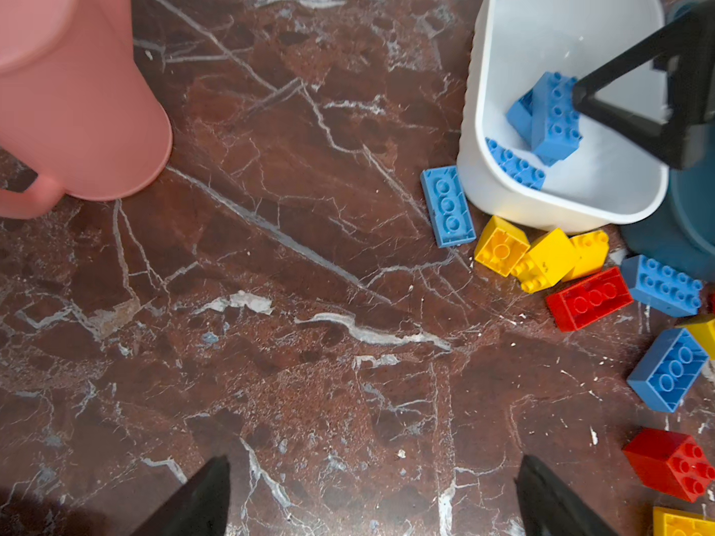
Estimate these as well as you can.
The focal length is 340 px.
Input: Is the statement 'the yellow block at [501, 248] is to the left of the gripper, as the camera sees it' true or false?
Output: false
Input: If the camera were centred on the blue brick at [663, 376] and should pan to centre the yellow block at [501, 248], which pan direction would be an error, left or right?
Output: right
